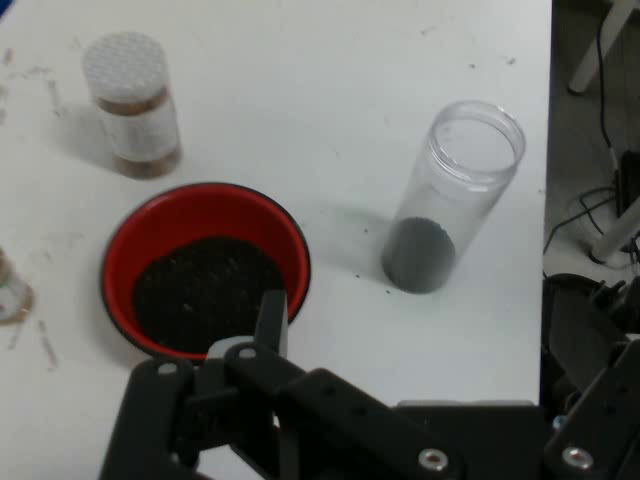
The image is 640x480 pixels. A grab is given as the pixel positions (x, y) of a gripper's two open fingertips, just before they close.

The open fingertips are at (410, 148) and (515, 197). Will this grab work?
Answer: Yes

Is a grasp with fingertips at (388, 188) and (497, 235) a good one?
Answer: No

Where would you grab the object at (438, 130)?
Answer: [[408, 145], [520, 193]]

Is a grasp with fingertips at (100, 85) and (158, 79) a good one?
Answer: No

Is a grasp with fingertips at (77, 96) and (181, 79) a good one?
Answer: Yes

